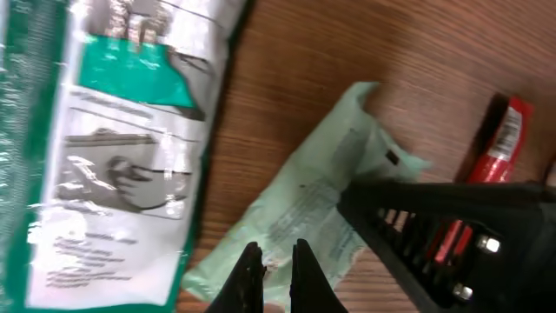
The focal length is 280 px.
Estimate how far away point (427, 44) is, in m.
0.157
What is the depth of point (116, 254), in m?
0.128
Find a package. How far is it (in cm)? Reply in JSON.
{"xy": [348, 151], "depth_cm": 13.9}
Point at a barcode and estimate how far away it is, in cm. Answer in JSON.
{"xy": [505, 144], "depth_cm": 18.0}
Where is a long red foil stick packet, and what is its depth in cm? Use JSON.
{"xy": [493, 169], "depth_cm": 18.4}
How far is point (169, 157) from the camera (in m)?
0.119
